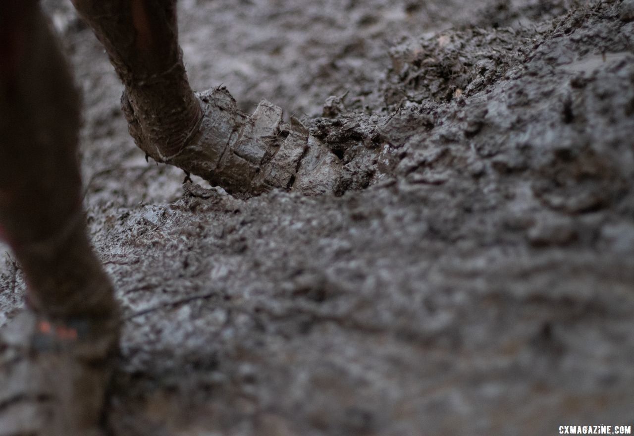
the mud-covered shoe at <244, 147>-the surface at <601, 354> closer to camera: the surface at <601, 354>
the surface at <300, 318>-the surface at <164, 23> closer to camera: the surface at <300, 318>
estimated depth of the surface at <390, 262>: 43.9 centimetres
